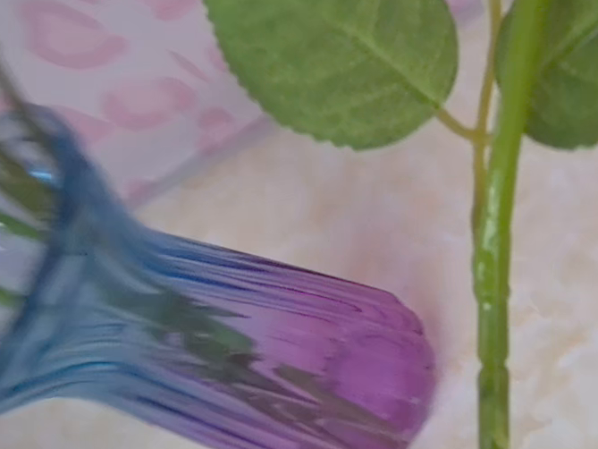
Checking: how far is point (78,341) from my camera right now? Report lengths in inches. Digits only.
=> 8.1
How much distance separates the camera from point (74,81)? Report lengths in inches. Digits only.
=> 21.1
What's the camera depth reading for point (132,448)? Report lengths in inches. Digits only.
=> 19.3
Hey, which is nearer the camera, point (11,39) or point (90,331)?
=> point (90,331)
